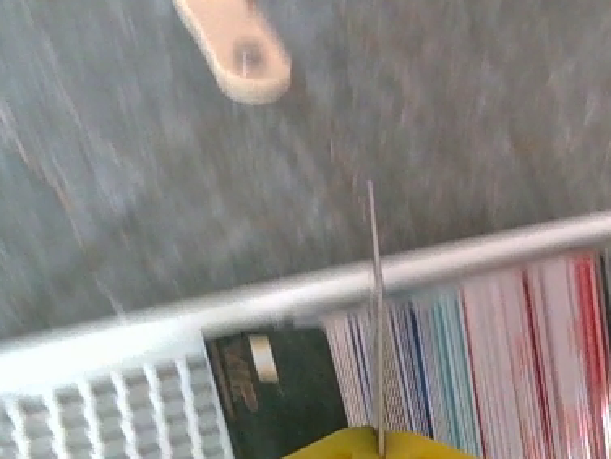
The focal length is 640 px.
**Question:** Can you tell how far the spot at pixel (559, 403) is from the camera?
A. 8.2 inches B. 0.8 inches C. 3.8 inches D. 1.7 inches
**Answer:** A

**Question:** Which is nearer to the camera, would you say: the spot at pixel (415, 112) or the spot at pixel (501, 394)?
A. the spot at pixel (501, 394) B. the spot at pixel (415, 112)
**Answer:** A

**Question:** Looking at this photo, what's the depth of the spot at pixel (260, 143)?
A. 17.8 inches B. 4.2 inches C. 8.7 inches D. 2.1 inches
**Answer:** C

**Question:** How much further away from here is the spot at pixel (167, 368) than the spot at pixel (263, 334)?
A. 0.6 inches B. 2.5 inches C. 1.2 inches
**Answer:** C

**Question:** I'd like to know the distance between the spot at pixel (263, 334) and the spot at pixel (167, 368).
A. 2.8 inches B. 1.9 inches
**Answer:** B

